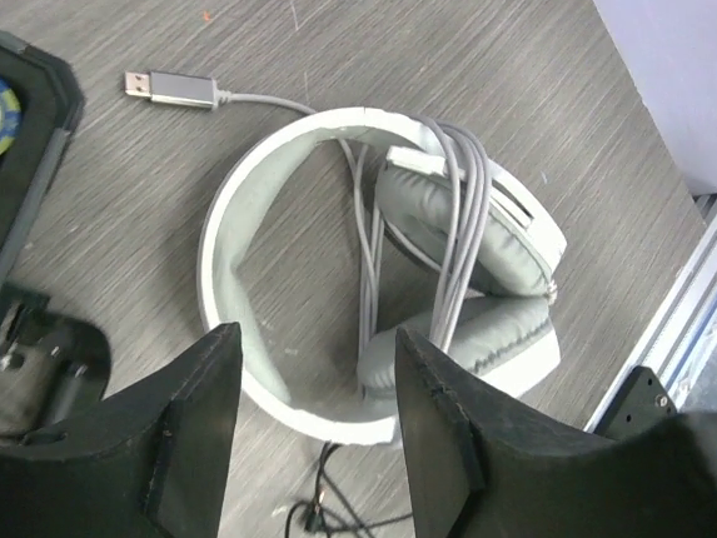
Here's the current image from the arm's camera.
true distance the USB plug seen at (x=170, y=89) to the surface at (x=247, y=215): 7.9cm
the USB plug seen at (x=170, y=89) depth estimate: 27.9cm
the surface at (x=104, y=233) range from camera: 26.6cm
